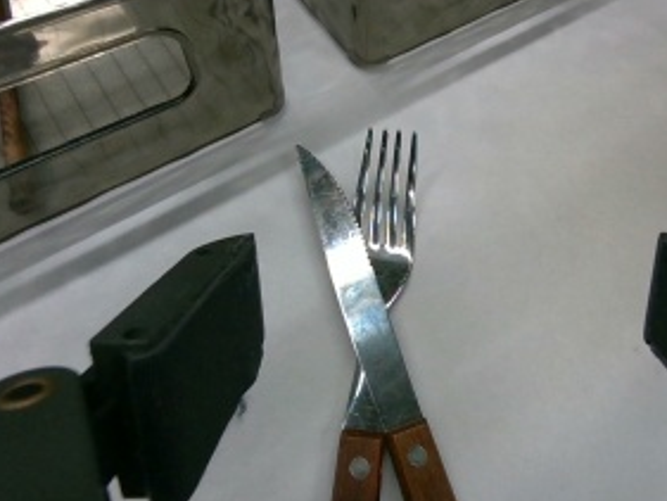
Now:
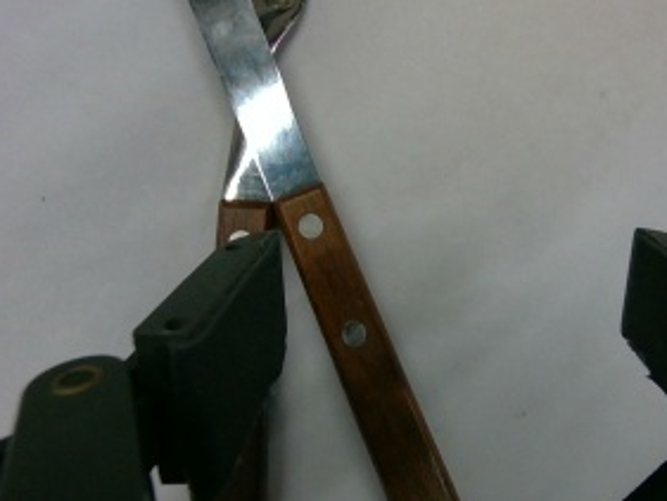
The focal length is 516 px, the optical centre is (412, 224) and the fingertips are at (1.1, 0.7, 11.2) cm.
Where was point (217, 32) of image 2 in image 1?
[348, 294]
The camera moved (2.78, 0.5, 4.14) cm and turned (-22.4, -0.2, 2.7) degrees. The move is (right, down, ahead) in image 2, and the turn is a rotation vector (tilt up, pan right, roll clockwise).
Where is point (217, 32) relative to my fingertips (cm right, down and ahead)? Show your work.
Match in image 1: (348, 294)
Lens distortion: small
Without the rotation = (348, 294) rotated by (22.4, 0.2, -2.7) degrees = (347, 92)
Disparity in x = 347 - 217 = 130 px
Pixels from centre = 347 - 412 = -65 px
Depth = (focal length · move right - pixels from centre · move ahead) / disparity = (516 · 2.78 - (-65) · 4.14) / 130 = (1434.48 - (-269.1)) / 130 = 1703.58 / 130 = 13.1 cm
Right of the camera = (x - centre x) · depth / focal length = (217 - 412) · 13.1 / 516 = -5.0 cm
Down from the camera = (y - centre y) · depth / focal length = (32 - 224) · 13.1 / 516 = -4.9 cm
Offset = (right, down, depth) - fingertips = (-5.0, -4.9, 13.1) - (1.1, 0.7, 11.2) = (-6.1, -5.6, 1.9) cm
Would closing now pinch that exact spot? no
